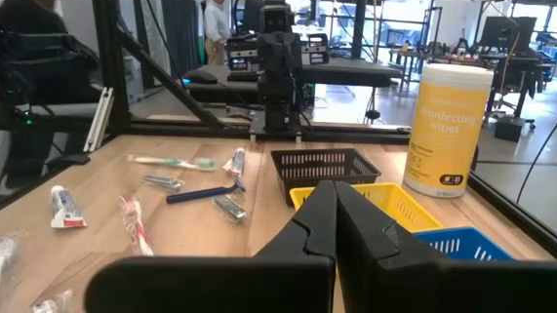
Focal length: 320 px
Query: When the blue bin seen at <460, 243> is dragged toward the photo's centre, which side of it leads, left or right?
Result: left
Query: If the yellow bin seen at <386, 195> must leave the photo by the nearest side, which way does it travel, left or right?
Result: right
